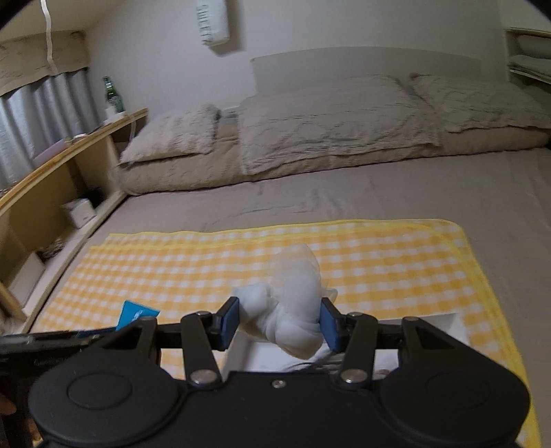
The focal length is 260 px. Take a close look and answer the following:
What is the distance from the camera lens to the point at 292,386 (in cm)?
5.4

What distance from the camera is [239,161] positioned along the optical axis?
0.804 m

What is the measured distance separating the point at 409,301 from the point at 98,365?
1.358ft

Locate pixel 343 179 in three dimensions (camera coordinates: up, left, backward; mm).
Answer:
(173, -182, -721)

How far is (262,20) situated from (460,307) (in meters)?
1.176

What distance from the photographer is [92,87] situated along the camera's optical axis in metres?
0.898

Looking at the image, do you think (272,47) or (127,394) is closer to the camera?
(127,394)

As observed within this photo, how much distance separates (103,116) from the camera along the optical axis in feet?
3.299

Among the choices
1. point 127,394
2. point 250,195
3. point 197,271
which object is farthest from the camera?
point 250,195

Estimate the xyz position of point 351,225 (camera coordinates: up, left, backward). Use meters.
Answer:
(0.029, -0.153, -0.540)

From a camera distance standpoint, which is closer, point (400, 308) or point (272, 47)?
point (400, 308)

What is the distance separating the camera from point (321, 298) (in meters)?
0.131

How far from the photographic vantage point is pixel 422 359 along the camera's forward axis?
0.057 metres

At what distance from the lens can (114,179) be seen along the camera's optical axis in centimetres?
86.2

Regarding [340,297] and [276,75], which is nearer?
[340,297]

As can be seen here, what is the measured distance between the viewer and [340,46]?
84.3cm

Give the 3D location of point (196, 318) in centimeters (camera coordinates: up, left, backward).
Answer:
(-3.1, 3.3, -9.4)

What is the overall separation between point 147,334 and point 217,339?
0.030 metres

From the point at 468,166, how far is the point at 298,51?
803mm

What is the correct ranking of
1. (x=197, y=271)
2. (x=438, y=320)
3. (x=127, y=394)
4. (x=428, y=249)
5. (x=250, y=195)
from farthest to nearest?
(x=250, y=195), (x=197, y=271), (x=428, y=249), (x=438, y=320), (x=127, y=394)

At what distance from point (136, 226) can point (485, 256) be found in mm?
909

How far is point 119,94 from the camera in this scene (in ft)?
3.128

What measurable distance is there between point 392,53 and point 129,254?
1.259m
